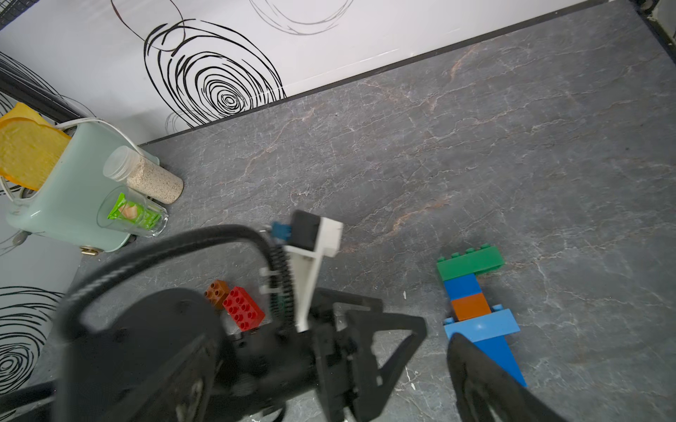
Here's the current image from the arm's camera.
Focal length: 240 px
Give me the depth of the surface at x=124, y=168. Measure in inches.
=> approximately 17.4 inches
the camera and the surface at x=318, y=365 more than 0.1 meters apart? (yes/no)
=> yes
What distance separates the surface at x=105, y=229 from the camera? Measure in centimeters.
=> approximately 48.0 centimeters
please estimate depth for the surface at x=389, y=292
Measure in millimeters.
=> approximately 307 millimeters
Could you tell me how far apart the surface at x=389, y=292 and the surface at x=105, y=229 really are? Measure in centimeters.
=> approximately 56.5 centimeters
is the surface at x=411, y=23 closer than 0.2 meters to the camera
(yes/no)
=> no
